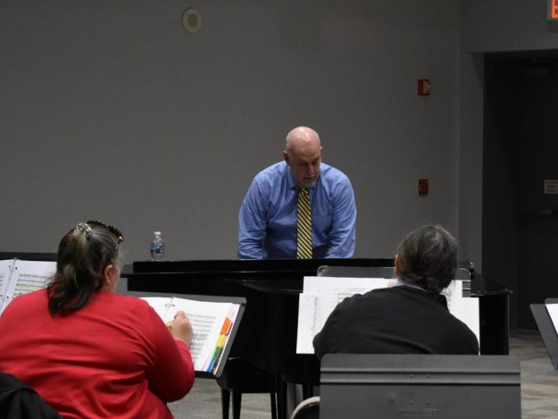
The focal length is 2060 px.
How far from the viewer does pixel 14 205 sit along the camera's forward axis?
1273 cm

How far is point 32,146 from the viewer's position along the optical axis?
12.8m

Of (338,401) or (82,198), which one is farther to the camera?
(82,198)

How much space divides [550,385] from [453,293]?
638cm

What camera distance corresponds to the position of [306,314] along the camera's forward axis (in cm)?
727

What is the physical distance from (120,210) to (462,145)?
13.3 ft

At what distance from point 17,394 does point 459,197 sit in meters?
11.9

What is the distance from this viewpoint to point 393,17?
51.5 feet

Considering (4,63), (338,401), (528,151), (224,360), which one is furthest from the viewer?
(528,151)

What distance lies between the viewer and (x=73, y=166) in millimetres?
13098

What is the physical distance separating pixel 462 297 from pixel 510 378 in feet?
6.14

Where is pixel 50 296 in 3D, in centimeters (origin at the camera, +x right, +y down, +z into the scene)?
(-63, 24, 567)

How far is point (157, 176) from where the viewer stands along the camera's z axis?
13729mm

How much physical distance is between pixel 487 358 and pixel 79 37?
26.8ft

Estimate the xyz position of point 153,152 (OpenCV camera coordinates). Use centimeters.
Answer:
(-83, -38, 1369)

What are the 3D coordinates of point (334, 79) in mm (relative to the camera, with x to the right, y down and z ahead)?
(409, -962, 15213)

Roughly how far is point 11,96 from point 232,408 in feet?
10.3

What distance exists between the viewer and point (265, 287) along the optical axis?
28.4 ft

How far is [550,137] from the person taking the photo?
55.0ft

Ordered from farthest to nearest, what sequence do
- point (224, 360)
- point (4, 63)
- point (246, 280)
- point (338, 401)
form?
point (4, 63) → point (246, 280) → point (224, 360) → point (338, 401)

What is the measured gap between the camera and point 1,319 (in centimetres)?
574

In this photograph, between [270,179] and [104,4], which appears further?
[104,4]

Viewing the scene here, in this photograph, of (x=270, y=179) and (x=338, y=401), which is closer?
(x=338, y=401)
